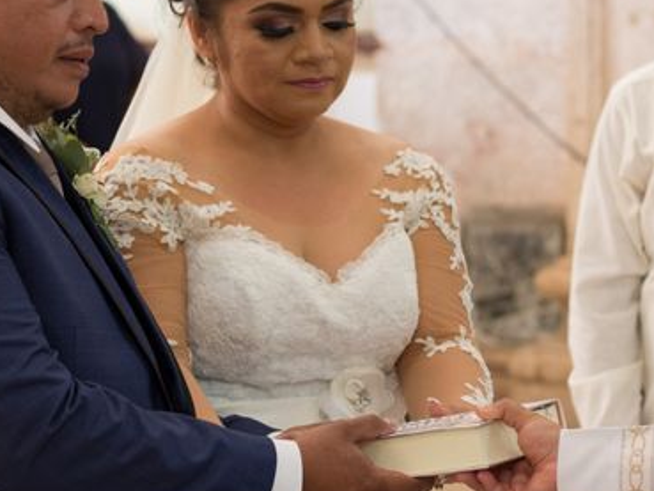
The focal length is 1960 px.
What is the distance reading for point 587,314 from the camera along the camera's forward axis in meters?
4.43

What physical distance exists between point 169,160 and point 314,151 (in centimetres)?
28

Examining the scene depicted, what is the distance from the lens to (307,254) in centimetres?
338

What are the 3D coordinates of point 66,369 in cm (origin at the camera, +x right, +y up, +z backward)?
(-34, -16, -258)

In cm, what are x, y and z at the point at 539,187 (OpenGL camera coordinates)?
(94, 26, -866)

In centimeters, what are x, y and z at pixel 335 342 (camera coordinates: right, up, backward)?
(2, -17, -335)

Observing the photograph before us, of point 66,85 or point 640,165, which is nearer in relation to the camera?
point 66,85

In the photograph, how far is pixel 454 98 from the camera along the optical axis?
8723 millimetres

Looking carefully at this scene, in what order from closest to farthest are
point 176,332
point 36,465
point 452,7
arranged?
point 36,465, point 176,332, point 452,7

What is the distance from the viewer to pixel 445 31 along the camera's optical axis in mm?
8689

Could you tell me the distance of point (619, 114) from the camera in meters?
4.46

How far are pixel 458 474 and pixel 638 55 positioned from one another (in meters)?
5.29

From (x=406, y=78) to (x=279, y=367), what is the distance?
18.2 ft

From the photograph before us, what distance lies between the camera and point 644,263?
445 centimetres

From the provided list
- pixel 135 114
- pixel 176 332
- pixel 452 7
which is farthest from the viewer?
pixel 452 7

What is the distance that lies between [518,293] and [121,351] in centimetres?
604

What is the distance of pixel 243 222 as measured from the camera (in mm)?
3341

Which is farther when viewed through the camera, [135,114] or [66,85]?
[135,114]

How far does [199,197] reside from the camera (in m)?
3.34

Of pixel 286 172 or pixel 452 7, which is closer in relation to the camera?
pixel 286 172

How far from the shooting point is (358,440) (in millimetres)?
2923

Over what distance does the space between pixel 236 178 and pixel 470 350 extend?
51cm

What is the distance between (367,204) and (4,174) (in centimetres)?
94
